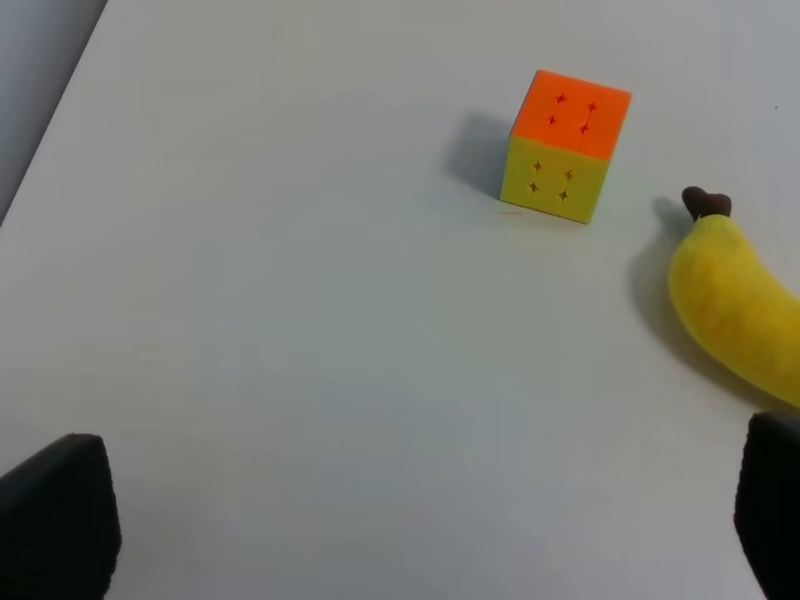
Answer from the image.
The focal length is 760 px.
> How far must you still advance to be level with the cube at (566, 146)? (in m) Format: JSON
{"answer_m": 0.304}
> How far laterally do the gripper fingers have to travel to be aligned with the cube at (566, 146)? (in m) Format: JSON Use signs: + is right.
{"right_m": 0.087}
